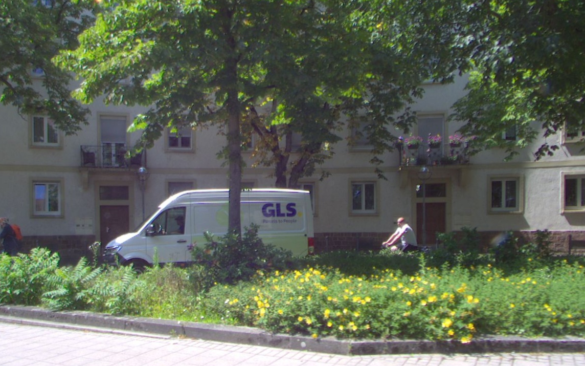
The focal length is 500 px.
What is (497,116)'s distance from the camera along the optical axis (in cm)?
1945

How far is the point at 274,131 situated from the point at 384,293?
1654cm

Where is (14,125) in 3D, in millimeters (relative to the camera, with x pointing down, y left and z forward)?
(-2537, 12359, 21341)

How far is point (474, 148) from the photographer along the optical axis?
20827mm

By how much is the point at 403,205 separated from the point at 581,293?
19170 mm

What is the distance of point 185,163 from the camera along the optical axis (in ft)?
79.2

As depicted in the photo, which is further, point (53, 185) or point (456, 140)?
point (456, 140)

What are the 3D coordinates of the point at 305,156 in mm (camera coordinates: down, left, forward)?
(-992, -448, 20505)

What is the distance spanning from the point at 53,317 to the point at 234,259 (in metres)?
2.96

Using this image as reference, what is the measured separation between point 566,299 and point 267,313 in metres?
3.36

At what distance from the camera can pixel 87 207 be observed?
22.4m

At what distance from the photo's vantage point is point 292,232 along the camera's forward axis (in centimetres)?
1375

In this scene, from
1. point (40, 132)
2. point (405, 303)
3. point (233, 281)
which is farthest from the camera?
point (40, 132)

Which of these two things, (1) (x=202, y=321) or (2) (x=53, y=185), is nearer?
(1) (x=202, y=321)

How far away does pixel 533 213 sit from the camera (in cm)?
2460

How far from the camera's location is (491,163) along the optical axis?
82.3 feet

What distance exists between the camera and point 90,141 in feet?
74.5

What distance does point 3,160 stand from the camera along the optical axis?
68.8ft

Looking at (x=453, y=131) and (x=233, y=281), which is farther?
(x=453, y=131)

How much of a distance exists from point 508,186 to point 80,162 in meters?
20.2

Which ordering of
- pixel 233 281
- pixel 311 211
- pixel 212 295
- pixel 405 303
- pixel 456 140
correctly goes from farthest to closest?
pixel 456 140, pixel 311 211, pixel 233 281, pixel 212 295, pixel 405 303

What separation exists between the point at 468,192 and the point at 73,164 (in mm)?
18556

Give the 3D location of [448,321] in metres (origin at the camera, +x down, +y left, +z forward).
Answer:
(1.39, -1.61, 5.36)
